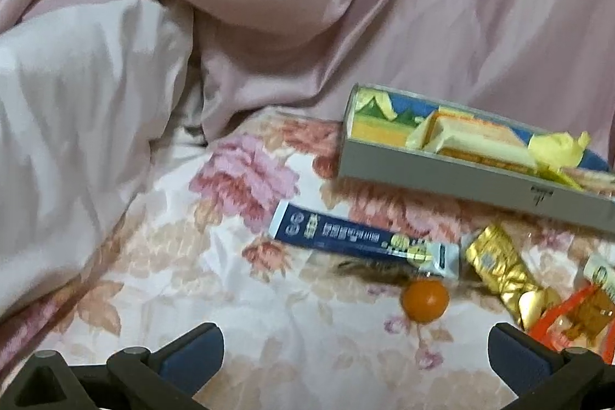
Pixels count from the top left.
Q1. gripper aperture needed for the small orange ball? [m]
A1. Edge to edge, the small orange ball spans 0.038 meters.

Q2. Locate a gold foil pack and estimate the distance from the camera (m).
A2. column 502, row 272, 0.334 meters

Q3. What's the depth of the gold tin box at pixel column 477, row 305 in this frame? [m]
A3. I can't see the gold tin box here.

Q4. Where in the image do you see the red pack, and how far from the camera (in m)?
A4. column 579, row 324, 0.326 meters

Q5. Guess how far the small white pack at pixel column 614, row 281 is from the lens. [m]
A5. The depth of the small white pack at pixel column 614, row 281 is 0.368 meters.

